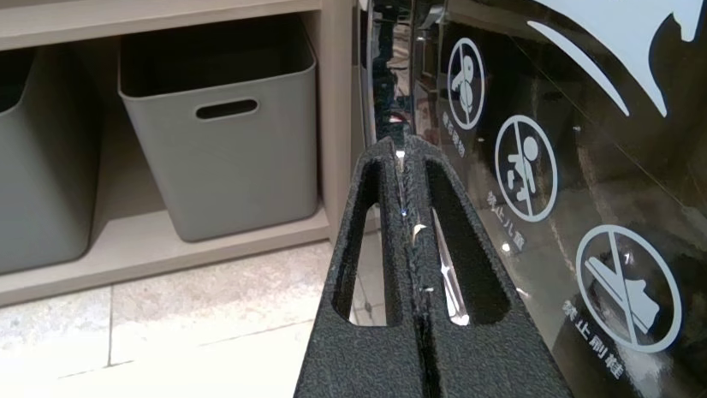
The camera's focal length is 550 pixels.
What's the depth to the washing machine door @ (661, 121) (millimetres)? 191 mm
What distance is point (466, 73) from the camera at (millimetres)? 320 mm
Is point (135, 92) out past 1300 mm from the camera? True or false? false
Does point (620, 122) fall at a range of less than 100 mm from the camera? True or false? false
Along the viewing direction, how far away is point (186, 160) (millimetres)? 769 mm
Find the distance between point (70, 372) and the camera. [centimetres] 79.7 cm
